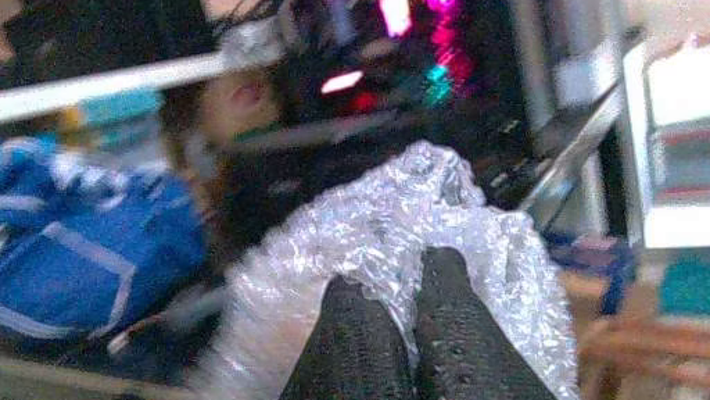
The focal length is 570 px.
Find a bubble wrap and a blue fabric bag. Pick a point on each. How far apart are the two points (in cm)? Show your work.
Bubble wrap: pixel (366, 231), depth ≈ 10.7 cm
Blue fabric bag: pixel (86, 245), depth ≈ 63.0 cm
Offset in the image plane ≈ 30.0 cm
Depth offset = 63.0 − 10.7 = 52.3 cm
Total distance = √(offset in the image plane² + depth offset²) = √(30.0² + 52.3²) = 60.3 cm
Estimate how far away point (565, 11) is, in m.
1.097
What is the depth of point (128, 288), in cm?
61.6
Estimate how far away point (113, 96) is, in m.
0.796
